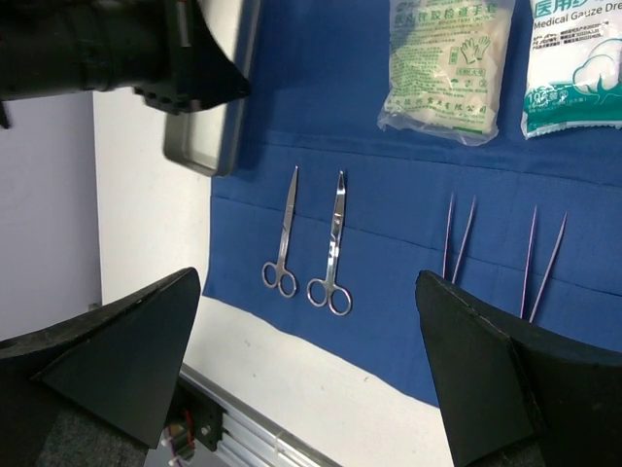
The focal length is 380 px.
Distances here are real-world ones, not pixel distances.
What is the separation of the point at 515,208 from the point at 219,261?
33.7 centimetres

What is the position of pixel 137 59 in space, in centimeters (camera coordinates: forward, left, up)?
(26.1, 12.5, 11.9)

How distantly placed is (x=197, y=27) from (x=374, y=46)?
140 millimetres

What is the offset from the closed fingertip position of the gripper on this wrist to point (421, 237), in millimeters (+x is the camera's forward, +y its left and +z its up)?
(159, -88, 14)

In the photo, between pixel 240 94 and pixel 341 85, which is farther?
pixel 240 94

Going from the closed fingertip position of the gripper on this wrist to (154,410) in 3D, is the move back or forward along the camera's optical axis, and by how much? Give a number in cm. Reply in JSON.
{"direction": "back", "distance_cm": 3.9}

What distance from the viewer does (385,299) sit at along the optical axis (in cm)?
33.6

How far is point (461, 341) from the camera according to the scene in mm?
101

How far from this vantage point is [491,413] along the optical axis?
0.275 ft

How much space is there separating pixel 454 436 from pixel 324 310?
0.907 ft

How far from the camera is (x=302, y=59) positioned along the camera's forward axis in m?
0.36

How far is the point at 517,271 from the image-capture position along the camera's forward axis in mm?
267

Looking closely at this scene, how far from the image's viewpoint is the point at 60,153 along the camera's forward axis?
2.117 feet

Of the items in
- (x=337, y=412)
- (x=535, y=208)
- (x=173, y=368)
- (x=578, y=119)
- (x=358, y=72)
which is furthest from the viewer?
(x=337, y=412)

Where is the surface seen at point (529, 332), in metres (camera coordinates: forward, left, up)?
(0.085, -0.047, -0.022)

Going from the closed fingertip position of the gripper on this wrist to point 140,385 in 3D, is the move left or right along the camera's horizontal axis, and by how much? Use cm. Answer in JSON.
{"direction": "left", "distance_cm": 4.3}

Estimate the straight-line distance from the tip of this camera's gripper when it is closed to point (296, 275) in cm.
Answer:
24.9

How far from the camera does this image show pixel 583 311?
0.805 feet

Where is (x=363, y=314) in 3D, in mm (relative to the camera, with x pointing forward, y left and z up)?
(352, -42, -76)

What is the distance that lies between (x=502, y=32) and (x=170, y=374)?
0.27 meters

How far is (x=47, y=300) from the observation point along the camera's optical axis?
674mm

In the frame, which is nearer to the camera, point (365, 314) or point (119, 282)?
point (365, 314)

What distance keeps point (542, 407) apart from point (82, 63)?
0.29 meters

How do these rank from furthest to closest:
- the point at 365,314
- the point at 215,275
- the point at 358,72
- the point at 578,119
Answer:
the point at 215,275
the point at 365,314
the point at 358,72
the point at 578,119

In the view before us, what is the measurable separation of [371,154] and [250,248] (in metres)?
0.18

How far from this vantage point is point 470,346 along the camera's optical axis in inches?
3.72

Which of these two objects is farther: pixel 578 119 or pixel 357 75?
pixel 357 75
